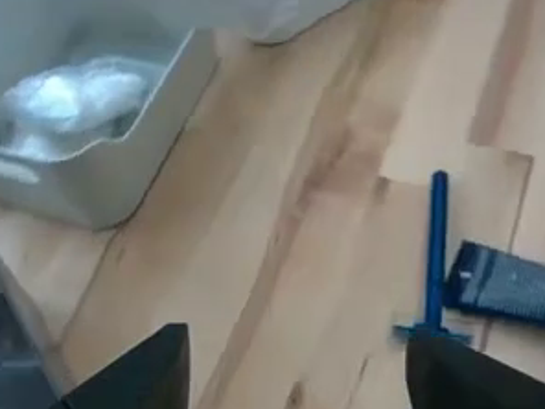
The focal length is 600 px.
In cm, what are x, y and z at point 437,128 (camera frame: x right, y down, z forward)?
(10.9, -5.0, 40.6)

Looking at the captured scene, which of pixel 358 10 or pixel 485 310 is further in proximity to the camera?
pixel 358 10

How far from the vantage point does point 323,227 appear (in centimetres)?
37.0

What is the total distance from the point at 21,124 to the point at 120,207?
3.51 inches

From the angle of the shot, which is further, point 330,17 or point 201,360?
point 330,17

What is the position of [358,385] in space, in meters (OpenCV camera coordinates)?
(0.045, 0.096, 0.310)

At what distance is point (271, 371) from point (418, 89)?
226 millimetres

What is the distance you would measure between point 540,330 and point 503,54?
212 mm

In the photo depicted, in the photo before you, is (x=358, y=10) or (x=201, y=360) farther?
(x=358, y=10)

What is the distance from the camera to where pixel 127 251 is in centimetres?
37.4

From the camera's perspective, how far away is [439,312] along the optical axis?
32.2cm

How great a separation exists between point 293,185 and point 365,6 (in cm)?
18.0

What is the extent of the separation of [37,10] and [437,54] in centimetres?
29.4

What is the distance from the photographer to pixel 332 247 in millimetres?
361

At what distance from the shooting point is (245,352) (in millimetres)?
327

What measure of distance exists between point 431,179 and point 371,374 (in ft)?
0.433

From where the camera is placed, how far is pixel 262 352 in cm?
32.6

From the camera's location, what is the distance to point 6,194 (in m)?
0.384

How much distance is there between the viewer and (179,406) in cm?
9.3

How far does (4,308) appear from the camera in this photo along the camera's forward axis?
0.356 meters

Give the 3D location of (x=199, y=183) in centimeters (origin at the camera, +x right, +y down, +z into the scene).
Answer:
(-4.9, -1.4, 40.0)
